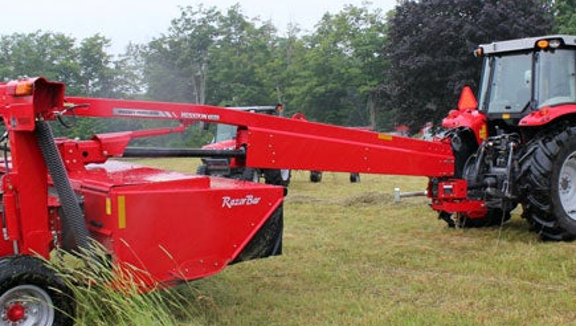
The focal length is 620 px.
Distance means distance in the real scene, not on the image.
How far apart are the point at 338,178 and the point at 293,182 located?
78.2 inches

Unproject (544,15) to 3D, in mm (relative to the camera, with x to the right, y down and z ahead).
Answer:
(10257, -5893, 24704)

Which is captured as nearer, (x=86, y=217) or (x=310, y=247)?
(x=86, y=217)

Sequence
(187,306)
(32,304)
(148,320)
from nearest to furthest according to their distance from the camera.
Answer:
(148,320)
(32,304)
(187,306)

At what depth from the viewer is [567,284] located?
4.69 metres

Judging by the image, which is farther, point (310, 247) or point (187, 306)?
point (310, 247)

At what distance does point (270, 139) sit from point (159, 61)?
4252 centimetres

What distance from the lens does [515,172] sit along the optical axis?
20.1 feet

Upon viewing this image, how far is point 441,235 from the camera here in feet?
22.8

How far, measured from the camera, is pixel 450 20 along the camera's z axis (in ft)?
79.3

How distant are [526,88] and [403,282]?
3.04 metres

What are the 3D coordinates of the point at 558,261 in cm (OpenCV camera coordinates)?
(235, 86, 536)

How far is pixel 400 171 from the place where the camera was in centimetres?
580

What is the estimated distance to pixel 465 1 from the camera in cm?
2443

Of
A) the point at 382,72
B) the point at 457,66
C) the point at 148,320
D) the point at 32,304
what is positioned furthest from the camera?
the point at 382,72

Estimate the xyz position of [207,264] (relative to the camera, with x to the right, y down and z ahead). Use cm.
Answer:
(-53, 66, 404)

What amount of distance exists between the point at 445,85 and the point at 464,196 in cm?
1969

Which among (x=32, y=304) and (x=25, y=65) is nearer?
(x=32, y=304)

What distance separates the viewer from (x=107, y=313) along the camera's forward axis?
3671 mm

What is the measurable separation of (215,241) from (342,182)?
11401 millimetres

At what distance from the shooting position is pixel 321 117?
40.4 m

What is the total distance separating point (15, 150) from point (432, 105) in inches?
915

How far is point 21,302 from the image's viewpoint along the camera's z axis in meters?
3.41
